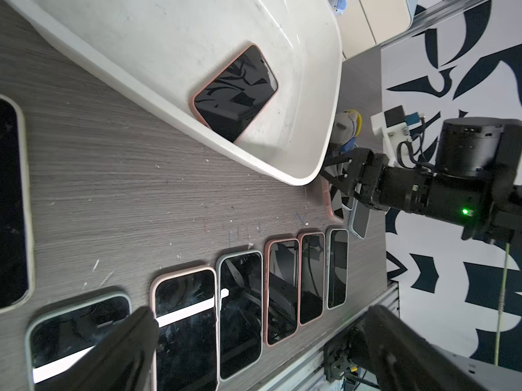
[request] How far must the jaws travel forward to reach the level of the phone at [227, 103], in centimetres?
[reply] 25.3 centimetres
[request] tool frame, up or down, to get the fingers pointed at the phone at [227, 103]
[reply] Up
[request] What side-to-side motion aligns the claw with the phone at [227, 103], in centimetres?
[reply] Left: 3.7 centimetres
